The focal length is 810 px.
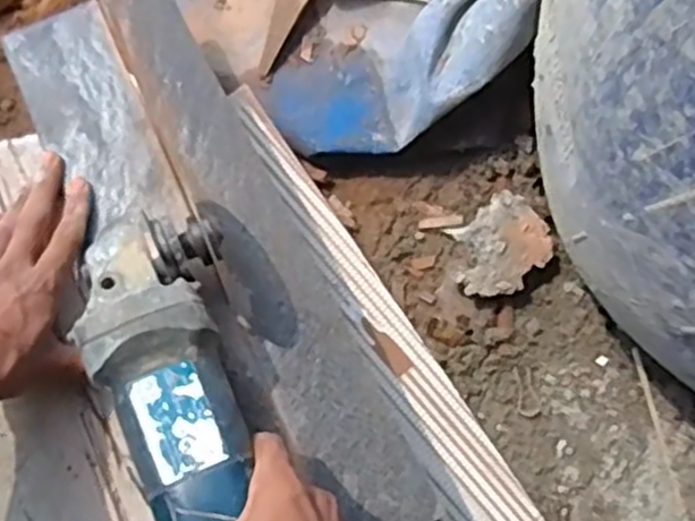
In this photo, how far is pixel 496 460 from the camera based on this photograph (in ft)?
1.79

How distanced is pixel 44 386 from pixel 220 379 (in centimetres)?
13.1

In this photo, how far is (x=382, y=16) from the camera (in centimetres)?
58.6

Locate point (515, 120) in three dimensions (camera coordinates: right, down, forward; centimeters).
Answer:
(11.7, -9.8, 57.7)

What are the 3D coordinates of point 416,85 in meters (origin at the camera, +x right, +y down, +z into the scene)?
(0.046, -0.116, 0.544)

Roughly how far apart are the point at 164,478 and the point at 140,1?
32.2 centimetres

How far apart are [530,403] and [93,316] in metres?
0.30

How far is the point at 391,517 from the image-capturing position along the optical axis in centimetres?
47.2

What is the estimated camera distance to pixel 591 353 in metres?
0.57

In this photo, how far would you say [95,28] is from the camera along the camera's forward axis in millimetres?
536

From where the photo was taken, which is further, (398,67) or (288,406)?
(398,67)

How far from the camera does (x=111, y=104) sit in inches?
20.61

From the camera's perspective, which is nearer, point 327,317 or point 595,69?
point 595,69

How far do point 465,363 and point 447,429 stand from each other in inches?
1.96

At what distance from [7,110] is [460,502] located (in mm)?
444

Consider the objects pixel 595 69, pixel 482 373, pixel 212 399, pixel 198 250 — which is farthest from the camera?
pixel 482 373

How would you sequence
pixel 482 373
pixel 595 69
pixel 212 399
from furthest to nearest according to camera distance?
pixel 482 373, pixel 212 399, pixel 595 69

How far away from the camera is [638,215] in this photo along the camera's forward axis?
1.205 ft

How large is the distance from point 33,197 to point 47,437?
0.491ft

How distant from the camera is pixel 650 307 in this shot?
40.9 cm

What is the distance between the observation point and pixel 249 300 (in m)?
0.50

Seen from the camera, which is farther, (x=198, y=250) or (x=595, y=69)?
(x=198, y=250)

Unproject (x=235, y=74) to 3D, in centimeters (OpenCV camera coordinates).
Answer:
(-8.4, -13.9, 60.3)
